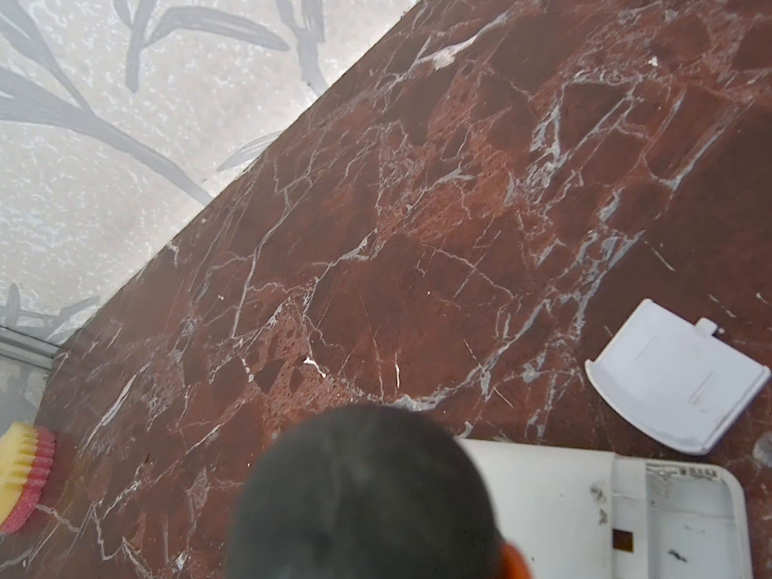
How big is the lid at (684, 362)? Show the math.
Real size ≈ 4.7 cm
Opposite edges: (633, 424), (716, 325)
Apparent size = √((716 - 633)² + (424 - 325)²) = 129 px
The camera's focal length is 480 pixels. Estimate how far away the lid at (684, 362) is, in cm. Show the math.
Depth = focal length × real size / apparent size = 480 × 4.7 / 129 = 17.5 cm
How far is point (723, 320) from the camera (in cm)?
18.2
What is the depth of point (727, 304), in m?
0.184
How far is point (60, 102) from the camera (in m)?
0.503
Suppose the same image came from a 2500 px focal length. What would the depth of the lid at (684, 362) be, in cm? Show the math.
Depth = focal length × real size / apparent size = 2500 × 4.7 / 129 = 91.1 cm
